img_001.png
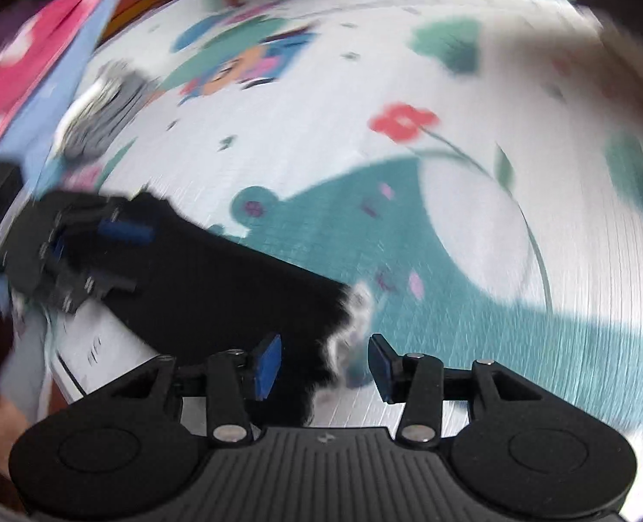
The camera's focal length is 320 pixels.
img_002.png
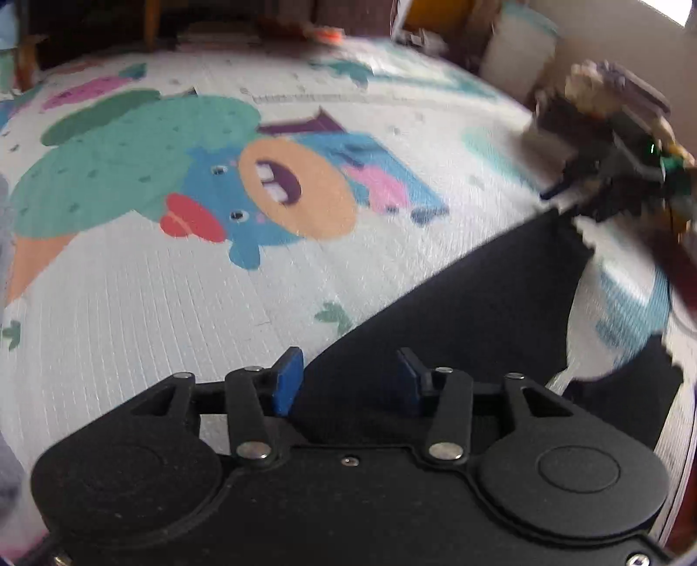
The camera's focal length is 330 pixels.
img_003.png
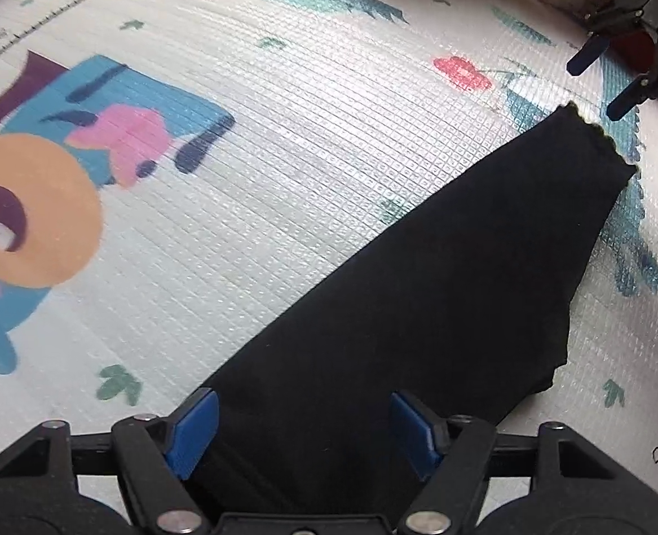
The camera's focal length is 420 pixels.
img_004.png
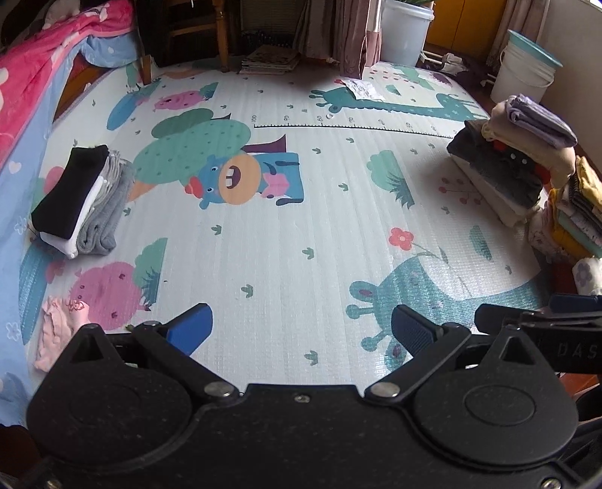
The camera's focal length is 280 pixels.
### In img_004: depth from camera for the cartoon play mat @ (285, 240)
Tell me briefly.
I'd estimate 54.4cm.

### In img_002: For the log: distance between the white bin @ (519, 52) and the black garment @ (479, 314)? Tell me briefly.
Looks like 149.6cm.

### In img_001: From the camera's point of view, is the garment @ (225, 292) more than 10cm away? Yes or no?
yes

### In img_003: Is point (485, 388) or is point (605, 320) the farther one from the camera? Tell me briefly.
Point (605, 320), I'd say.

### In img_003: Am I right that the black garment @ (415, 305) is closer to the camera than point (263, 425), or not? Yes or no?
no

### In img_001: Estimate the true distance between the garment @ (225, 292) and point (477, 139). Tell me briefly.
Best guess: 22.8cm.

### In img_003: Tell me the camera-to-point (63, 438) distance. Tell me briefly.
It's roughly 7.5cm from the lens.

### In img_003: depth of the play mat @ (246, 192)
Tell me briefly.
Somewhere near 25.3cm.

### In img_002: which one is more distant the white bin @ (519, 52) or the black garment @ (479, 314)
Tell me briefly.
The white bin, I'd say.

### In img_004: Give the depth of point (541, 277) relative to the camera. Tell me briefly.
About 52.2cm from the camera.

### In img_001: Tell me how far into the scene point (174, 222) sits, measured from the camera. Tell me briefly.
28.2cm from the camera.

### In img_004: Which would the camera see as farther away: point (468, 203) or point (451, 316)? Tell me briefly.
That would be point (468, 203).

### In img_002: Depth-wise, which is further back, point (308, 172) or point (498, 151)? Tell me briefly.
Point (498, 151), I'd say.

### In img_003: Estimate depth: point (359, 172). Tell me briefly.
It's about 27.4cm away.

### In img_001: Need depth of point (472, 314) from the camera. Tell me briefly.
That's 16.8cm.

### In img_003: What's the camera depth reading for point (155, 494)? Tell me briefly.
Its depth is about 6.3cm.

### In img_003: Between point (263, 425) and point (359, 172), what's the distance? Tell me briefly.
17.1cm or so.

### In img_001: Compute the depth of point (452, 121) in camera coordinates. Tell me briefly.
It's roughly 24.6cm from the lens.

